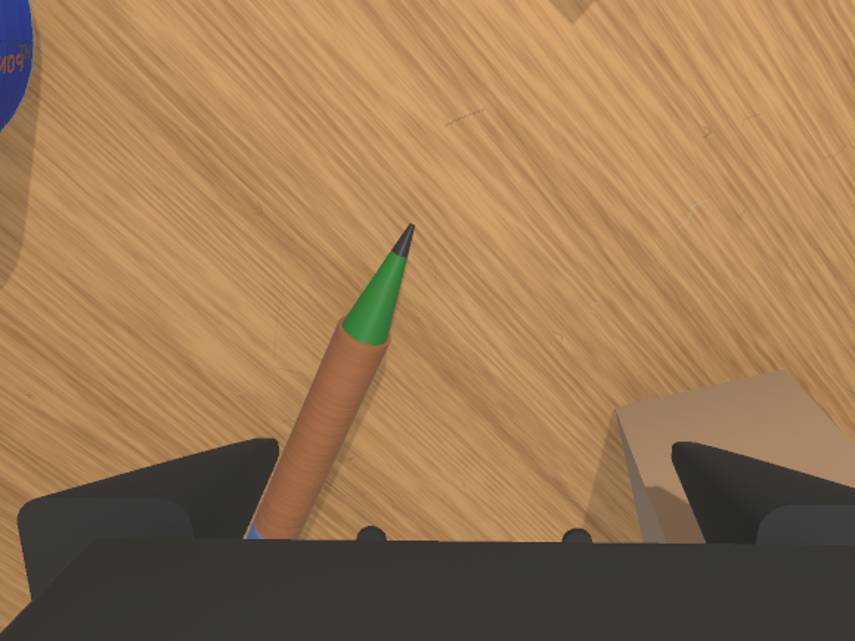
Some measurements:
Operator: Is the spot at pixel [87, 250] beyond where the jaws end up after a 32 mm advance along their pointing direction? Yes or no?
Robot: yes
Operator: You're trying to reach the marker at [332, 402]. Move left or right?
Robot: left
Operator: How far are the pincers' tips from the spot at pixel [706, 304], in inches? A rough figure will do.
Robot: about 4 in
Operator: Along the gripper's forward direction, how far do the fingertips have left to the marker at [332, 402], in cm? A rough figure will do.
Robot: about 4 cm
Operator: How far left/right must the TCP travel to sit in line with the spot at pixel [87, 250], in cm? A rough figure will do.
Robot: left by 12 cm
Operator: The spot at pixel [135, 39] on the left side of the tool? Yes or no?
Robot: yes
